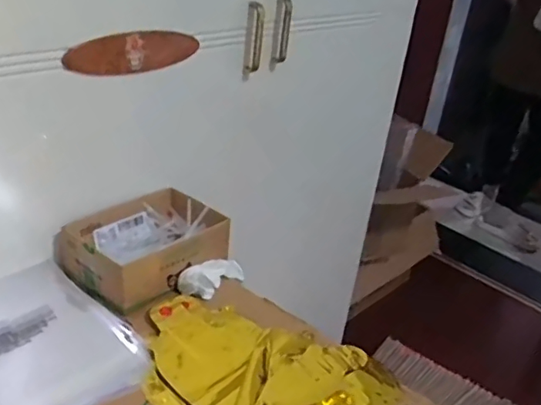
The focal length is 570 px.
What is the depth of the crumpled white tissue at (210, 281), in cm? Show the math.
Edge pixels: (178, 289), (242, 269)
True size ≈ 8.9 cm
Size in pixels = √((242 - 178)² + (289 - 269)²) = 67 px
Depth = focal length · true size / size in pixels = 570 · 8.9 / 67 = 75.7 cm
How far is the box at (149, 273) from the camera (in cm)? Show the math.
Edge pixels: (71, 279), (219, 212)
True size ≈ 21.9 cm
Size in pixels = √((219 - 71)² + (279 - 212)²) = 162 px
Depth = focal length · true size / size in pixels = 570 · 21.9 / 162 = 77.1 cm
